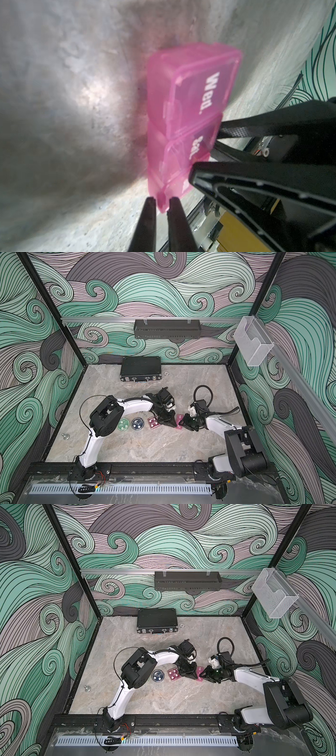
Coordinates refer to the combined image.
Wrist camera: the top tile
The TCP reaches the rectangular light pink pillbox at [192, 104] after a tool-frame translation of 1 centimeter right, 6 centimeters up and 0 centimeters back.
